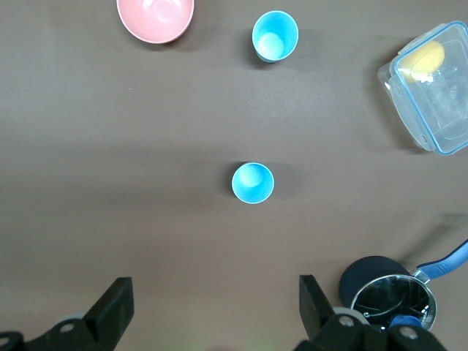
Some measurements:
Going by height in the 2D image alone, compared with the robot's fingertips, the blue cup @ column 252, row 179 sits higher.
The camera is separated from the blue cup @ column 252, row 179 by 23.5 inches.
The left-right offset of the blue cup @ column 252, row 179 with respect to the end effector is 2.0 inches to the right.
